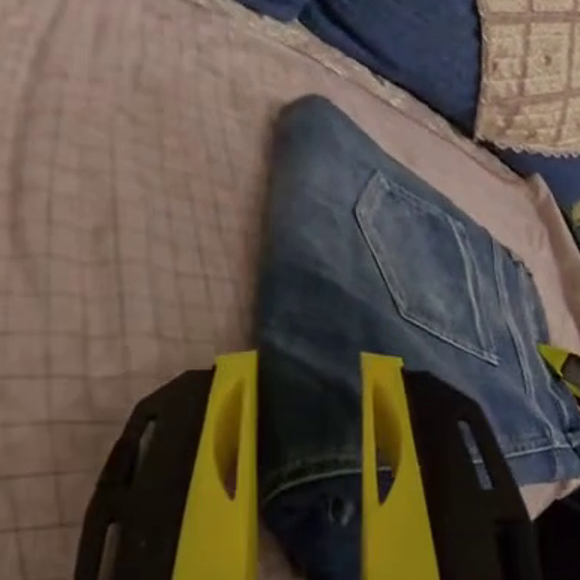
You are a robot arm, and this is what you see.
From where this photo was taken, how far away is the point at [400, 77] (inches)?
32.4 inches

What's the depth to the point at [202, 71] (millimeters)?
429 millimeters

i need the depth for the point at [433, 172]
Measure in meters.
0.703 meters

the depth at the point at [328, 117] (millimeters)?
442 millimeters

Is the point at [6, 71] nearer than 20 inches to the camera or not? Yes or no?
yes

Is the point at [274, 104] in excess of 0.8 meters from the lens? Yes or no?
no

